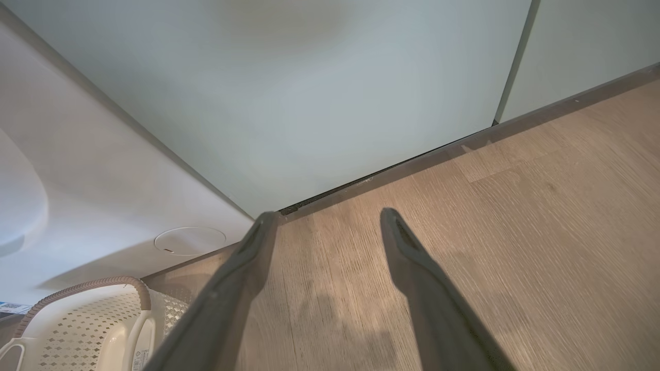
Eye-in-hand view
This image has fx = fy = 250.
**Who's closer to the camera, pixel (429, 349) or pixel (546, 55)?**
Pixel (429, 349)

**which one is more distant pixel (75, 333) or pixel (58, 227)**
Pixel (75, 333)

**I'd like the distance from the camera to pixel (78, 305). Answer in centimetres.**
41.0 cm

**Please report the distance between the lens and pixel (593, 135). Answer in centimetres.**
43.6 cm

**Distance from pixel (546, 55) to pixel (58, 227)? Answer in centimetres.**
67.5 cm

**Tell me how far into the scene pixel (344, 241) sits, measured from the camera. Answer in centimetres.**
45.6 cm

